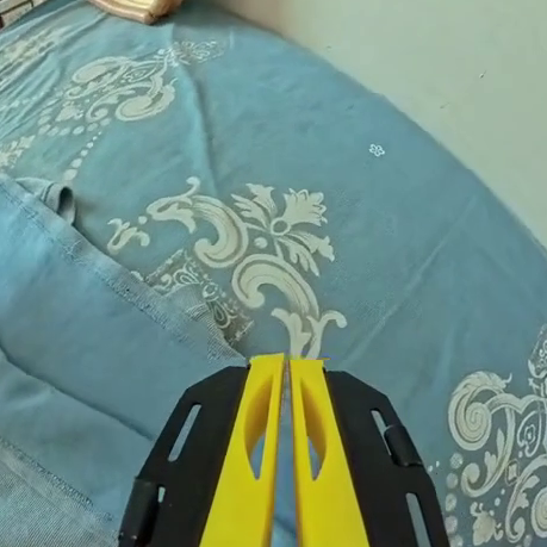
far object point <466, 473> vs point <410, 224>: point <410, 224>
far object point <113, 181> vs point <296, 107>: point <296, 107>
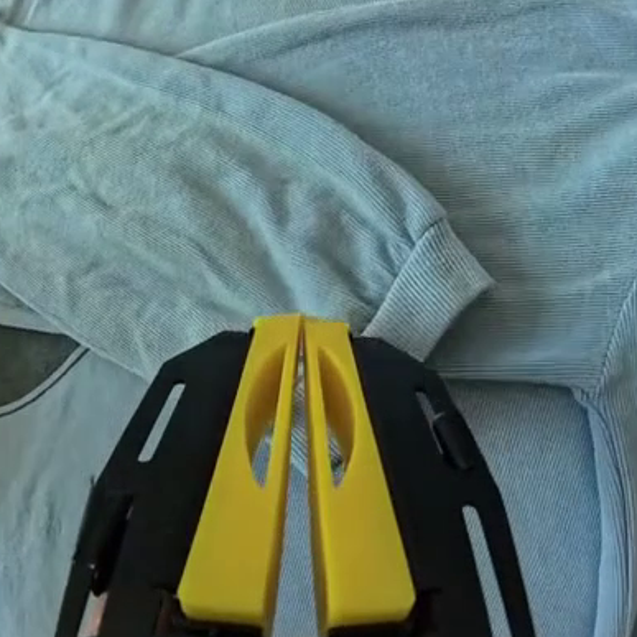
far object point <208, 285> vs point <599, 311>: point <208, 285>
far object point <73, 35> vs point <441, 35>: point <73, 35>
